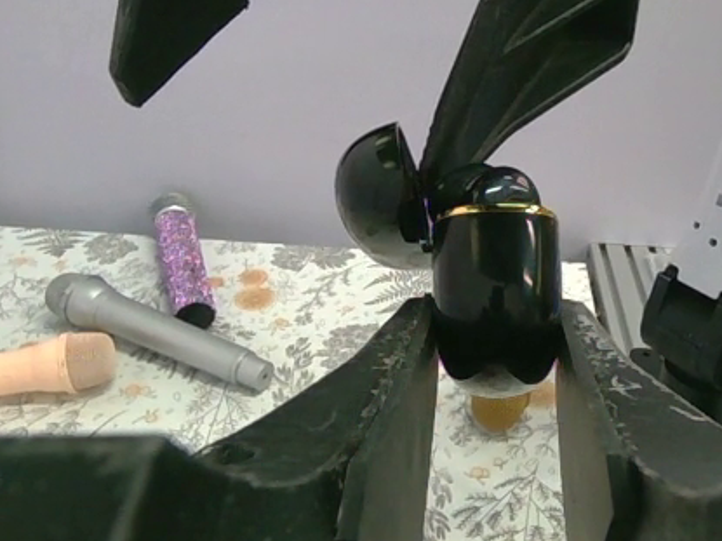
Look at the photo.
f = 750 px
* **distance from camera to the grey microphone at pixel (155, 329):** 0.70 meters
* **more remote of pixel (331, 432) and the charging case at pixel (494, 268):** The charging case at pixel (494, 268)
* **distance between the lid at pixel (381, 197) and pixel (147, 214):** 0.84 meters
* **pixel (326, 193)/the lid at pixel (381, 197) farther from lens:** Pixel (326, 193)
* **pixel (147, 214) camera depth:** 0.93 meters
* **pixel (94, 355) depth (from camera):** 0.66 meters
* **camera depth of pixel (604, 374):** 0.10 meters
